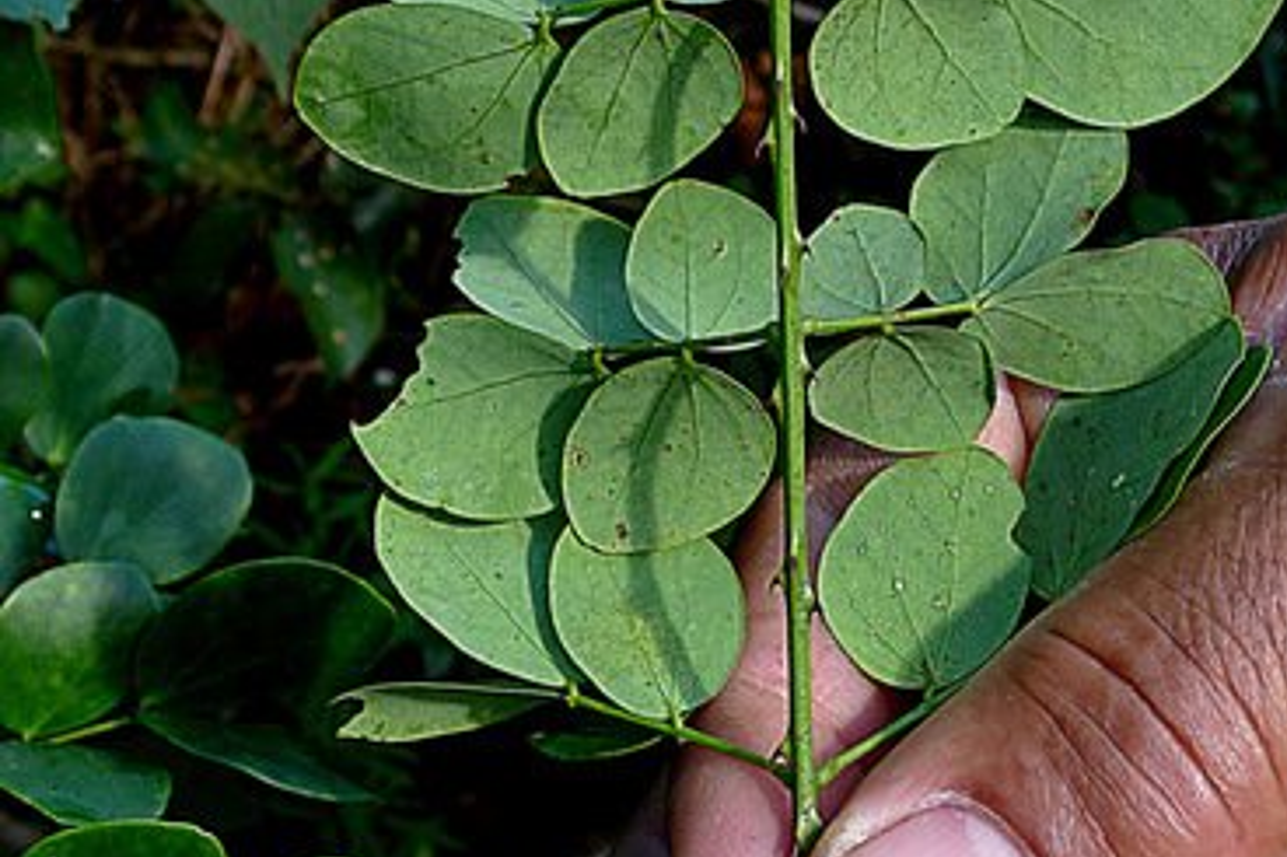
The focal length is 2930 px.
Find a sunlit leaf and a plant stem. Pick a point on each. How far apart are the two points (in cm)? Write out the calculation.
Sunlit leaf: pixel (928, 568), depth ≈ 22.7 cm
Plant stem: pixel (799, 372), depth ≈ 21.4 cm
Offset in the image plane ≈ 1.9 cm
Depth offset = 22.7 − 21.4 = 1.3 cm
Distance = √(offset in the image plane² + depth offset²) = √(1.9² + 1.3²) = 2.3 cm
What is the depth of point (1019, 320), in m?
0.226
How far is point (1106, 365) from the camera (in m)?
0.223
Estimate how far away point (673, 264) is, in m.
0.218
